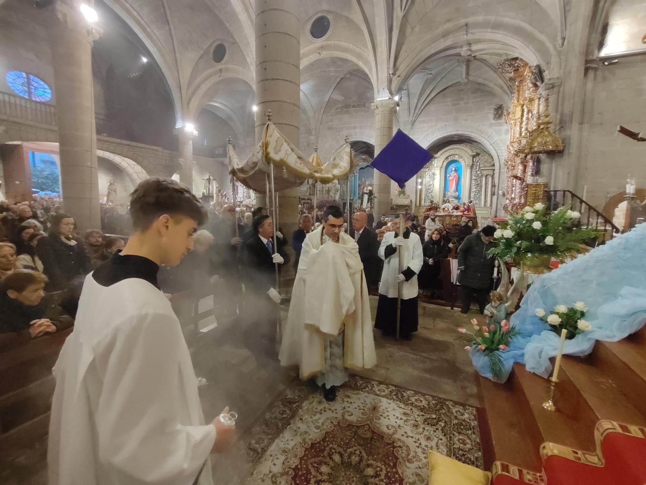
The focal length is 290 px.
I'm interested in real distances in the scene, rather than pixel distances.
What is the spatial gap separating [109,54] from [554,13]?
61.3 feet

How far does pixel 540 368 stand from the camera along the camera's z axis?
2.47 meters

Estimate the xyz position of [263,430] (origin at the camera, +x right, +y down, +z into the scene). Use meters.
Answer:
(-0.52, 1.66, 2.56)

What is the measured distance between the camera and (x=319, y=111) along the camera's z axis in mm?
17781

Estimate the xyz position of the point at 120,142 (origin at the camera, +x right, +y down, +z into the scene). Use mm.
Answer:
(-10154, -5041, 14641)

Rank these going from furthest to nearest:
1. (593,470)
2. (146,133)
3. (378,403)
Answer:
1. (146,133)
2. (378,403)
3. (593,470)

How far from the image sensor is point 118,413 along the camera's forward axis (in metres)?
0.81

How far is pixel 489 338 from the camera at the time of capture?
2.92m

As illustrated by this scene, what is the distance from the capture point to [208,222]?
5941 mm

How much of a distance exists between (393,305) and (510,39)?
1074 cm

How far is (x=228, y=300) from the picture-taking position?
443 centimetres

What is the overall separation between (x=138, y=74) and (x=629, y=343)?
20.3m

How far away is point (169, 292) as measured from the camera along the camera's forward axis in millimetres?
3662

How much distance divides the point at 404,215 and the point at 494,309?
5.60ft

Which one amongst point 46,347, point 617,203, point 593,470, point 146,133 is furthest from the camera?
point 146,133

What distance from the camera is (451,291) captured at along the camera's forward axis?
582cm

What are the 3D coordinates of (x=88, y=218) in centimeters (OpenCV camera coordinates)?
(-462, -47, 575)

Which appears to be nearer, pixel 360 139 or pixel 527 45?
pixel 527 45

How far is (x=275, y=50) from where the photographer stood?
4.54 meters

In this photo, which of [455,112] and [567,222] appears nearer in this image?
[567,222]

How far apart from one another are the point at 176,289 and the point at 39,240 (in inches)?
68.1

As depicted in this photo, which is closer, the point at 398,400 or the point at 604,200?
the point at 398,400

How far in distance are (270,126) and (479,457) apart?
3.61 m
